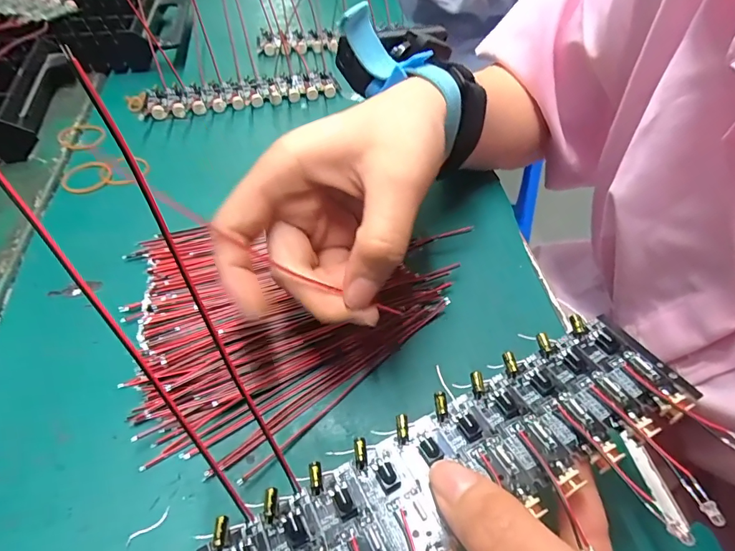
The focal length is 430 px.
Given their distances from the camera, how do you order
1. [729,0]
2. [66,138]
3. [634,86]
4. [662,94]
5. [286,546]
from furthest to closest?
[66,138] > [634,86] > [662,94] > [729,0] > [286,546]

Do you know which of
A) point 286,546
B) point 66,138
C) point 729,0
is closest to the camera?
point 286,546

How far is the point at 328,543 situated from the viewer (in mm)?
127

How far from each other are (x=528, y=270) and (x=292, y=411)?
0.156 m

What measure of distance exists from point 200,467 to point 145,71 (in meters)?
0.377

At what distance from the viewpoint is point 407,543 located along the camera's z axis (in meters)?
0.125

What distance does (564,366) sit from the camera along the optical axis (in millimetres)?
159

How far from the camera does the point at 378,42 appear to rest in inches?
8.68

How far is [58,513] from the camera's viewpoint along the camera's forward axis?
0.169 m

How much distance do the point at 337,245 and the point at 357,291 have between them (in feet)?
0.141

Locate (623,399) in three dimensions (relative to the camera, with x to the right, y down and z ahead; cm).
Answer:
(8.7, 4.2, 14.8)

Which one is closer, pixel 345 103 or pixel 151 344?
pixel 151 344

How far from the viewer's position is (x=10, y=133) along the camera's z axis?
289 millimetres

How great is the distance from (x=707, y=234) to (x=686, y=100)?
5.8cm

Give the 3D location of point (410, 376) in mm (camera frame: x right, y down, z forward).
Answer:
(21, 49, 211)

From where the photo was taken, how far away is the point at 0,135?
0.947 feet

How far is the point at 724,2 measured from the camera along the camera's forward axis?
167 mm

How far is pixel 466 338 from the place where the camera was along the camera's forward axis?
0.741 feet

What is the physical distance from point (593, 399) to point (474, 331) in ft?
0.273

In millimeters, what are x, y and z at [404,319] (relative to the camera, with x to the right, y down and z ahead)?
(20, 23, 226)

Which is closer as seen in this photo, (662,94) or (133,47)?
(662,94)

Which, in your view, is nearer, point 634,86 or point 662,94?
point 662,94

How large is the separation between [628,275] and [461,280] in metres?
0.086
